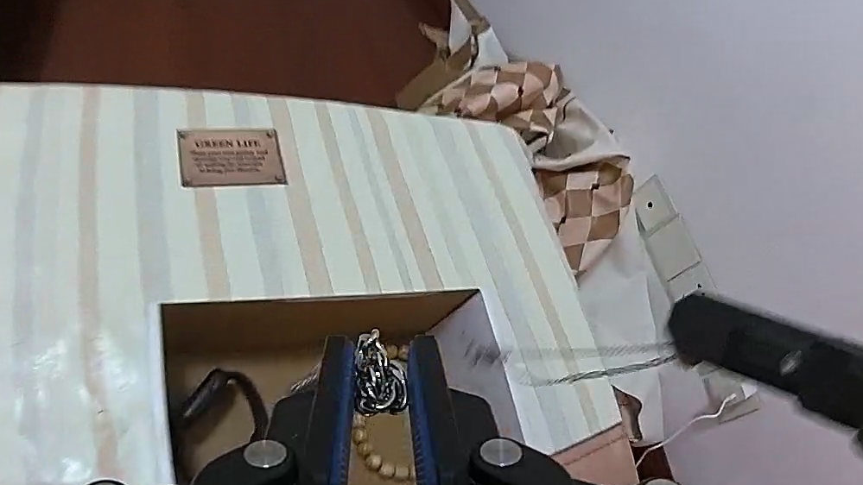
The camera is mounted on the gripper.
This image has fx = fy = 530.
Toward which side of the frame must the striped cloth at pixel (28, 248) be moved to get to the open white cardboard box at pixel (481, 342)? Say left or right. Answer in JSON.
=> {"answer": "right"}
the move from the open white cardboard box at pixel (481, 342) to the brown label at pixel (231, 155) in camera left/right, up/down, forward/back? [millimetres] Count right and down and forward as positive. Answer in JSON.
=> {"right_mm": -162, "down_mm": -113, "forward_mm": 77}
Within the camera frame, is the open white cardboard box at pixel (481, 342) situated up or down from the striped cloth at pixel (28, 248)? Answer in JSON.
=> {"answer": "down"}
